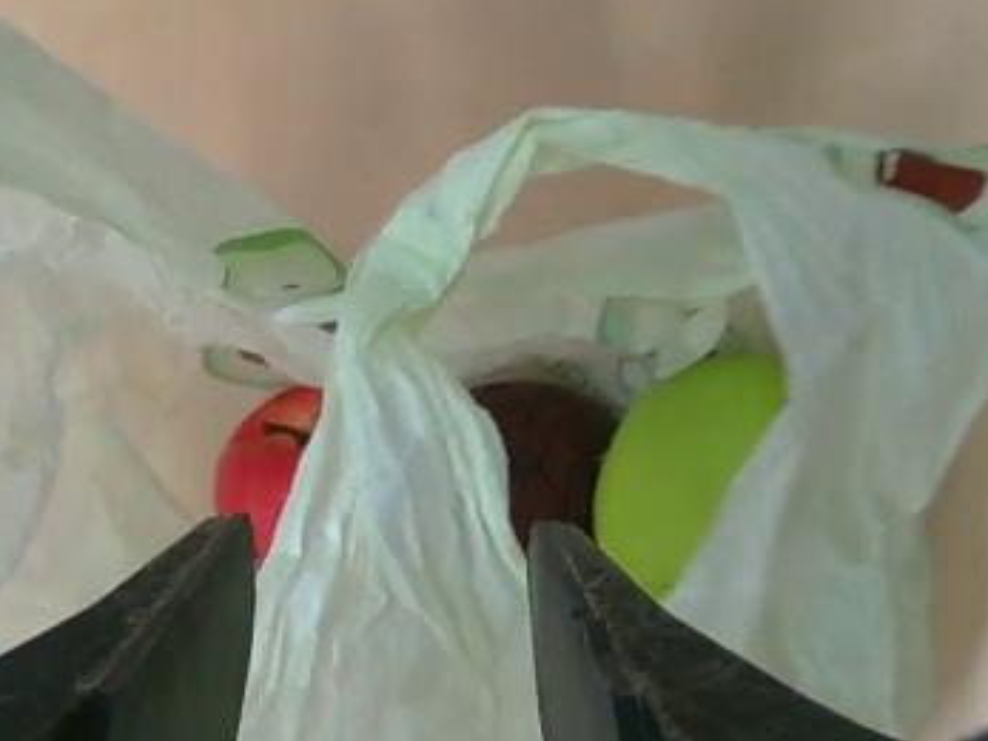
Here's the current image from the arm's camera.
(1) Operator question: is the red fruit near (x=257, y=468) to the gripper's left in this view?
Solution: Yes
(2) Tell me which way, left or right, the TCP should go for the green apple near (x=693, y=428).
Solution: Right
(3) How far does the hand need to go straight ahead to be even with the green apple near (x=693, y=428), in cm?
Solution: 11.6 centimeters
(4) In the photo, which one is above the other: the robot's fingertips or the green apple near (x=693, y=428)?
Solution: The green apple near (x=693, y=428)
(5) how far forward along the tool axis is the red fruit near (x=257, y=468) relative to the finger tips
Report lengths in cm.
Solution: 14.1 centimeters
